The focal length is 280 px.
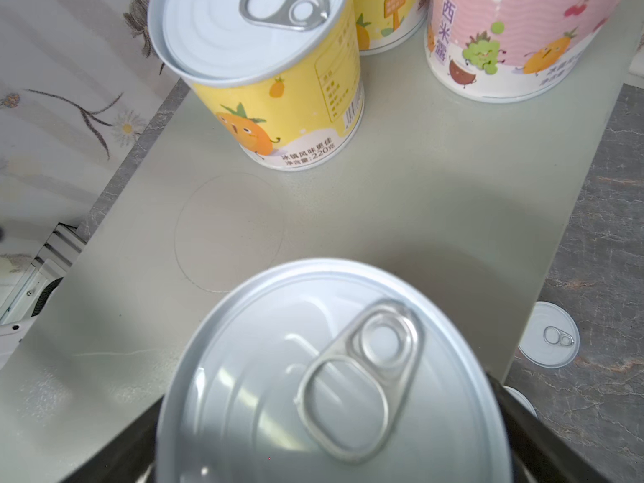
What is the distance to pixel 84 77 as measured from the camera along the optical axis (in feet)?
1.806

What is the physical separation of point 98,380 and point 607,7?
0.854ft

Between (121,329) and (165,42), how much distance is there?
0.126 meters

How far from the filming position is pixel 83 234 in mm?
638

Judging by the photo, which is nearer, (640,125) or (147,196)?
(147,196)

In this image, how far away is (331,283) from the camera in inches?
3.05

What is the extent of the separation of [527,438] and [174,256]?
15.7 cm

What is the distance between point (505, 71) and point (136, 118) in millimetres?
771

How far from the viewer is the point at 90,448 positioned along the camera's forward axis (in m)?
0.140

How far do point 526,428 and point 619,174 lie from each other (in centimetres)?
57.2

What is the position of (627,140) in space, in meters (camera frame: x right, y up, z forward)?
(0.500, 0.154, 0.431)

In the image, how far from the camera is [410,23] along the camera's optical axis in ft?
0.475

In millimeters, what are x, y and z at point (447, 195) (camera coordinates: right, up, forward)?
(59, 20, 129)

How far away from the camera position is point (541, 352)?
35.2cm

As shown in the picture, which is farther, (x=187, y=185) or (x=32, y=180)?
(x=32, y=180)

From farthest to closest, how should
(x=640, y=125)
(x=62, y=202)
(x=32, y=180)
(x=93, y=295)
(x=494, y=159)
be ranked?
(x=62, y=202) > (x=32, y=180) > (x=640, y=125) > (x=93, y=295) > (x=494, y=159)

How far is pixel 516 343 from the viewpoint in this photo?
11.1 cm

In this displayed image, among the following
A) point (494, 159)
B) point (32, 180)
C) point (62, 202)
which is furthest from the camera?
point (62, 202)

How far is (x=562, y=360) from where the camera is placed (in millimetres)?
345

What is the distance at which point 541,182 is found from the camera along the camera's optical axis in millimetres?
121

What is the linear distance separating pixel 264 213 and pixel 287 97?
6.1 cm

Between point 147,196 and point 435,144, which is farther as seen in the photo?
point 147,196

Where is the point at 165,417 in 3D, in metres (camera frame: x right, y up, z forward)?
(-0.037, -0.039, 0.072)
